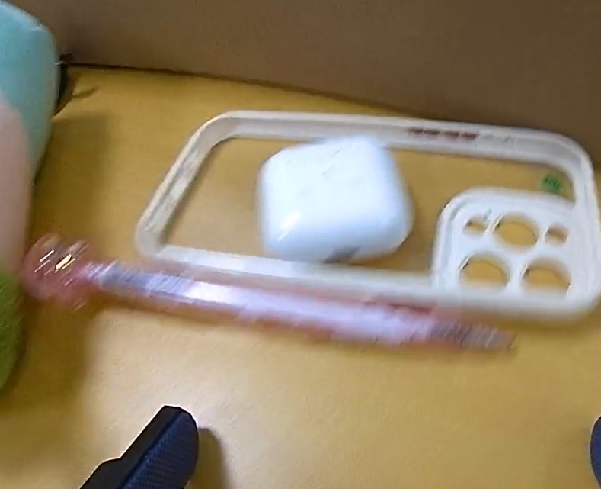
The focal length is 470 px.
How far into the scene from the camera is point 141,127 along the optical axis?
21.2 cm

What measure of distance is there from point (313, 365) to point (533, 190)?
9.7cm

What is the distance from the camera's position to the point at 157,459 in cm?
9.2

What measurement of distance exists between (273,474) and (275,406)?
0.019m

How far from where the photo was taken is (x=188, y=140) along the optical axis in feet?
0.647

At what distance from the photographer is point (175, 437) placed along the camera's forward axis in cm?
10.1

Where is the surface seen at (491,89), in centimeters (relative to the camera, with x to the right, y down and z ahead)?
(6.6, -5.7, 15.2)

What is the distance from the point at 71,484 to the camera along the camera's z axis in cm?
11.3

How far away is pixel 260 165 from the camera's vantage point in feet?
0.585

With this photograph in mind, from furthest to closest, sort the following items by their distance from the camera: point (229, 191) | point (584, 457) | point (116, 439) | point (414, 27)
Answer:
point (229, 191) → point (414, 27) → point (116, 439) → point (584, 457)

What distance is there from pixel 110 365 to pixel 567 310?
0.454 ft

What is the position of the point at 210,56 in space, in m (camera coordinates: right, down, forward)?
(-0.046, -0.090, 0.212)

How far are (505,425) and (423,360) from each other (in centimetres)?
2.8

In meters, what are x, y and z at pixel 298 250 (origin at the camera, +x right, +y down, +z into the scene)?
(0.000, 0.002, 0.132)

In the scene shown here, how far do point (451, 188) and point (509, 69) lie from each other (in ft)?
0.154

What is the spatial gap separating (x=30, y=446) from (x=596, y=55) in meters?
0.217

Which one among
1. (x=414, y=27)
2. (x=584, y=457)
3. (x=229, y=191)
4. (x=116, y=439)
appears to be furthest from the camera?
(x=229, y=191)

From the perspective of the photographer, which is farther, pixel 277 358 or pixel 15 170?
pixel 15 170

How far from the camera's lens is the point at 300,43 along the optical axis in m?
0.179

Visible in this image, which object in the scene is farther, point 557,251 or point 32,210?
point 32,210

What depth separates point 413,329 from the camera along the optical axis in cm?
12.2

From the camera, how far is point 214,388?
12.5cm

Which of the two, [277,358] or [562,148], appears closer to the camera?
[277,358]
